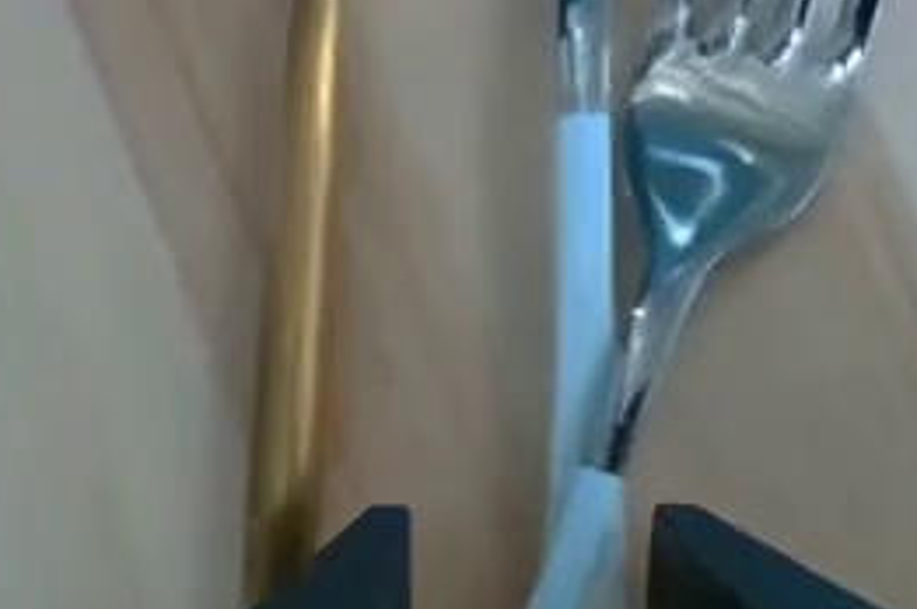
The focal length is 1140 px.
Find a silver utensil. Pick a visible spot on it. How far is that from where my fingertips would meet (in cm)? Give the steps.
Where the fingertips would meet: pixel (560, 563), depth ≈ 10.9 cm
Silver utensil: pixel (761, 40), depth ≈ 11.3 cm
Ahead = object depth - fingertip depth = 11.3 - 10.9 = 0.4 cm
Right of the fingertips ≈ 2.0 cm
Down from the fingertips ≈ -5.1 cm
Distance = √(ahead² + right² + down²) = √(0.4² + 2.0² + (-5.1)²) = 5.5 cm
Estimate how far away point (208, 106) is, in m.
0.127
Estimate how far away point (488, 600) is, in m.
0.114
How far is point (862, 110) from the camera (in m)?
0.110
